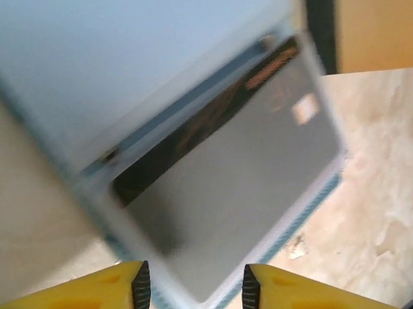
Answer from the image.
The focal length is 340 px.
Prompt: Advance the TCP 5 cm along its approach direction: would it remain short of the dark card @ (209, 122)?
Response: no

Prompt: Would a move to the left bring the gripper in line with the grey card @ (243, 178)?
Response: no

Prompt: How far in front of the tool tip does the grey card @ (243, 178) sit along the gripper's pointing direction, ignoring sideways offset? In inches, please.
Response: 1.4 in ahead.

